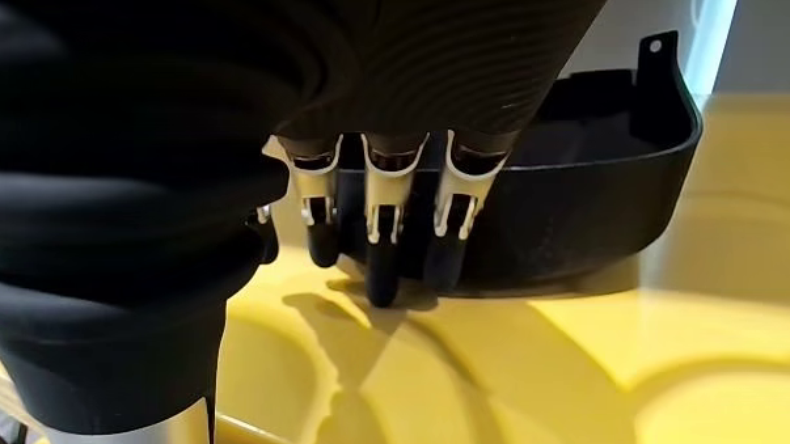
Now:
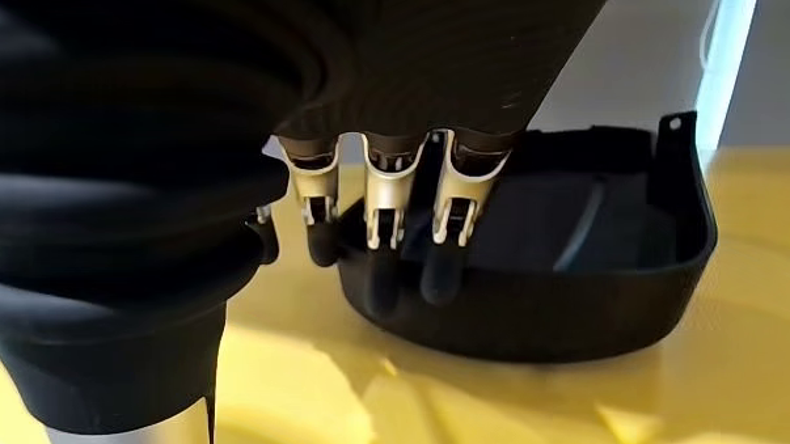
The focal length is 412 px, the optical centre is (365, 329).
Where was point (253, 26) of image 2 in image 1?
on the gripper
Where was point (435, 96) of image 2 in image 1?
on the gripper
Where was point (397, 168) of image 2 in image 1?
on the gripper
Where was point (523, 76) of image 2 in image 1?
on the gripper
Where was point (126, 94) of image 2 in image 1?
on the gripper
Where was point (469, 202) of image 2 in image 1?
on the gripper
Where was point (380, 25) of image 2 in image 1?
on the gripper
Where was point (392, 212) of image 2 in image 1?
on the gripper
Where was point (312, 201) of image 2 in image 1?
on the gripper
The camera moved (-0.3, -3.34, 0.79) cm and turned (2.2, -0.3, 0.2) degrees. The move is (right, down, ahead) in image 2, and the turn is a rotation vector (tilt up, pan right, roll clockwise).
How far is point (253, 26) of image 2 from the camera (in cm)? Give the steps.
Same point in image 1: it moves with the camera, so can't triangulate
Estimated depth ≈ 4.6 cm
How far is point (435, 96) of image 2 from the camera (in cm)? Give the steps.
Same point in image 1: it moves with the camera, so can't triangulate
Estimated depth ≈ 8.0 cm
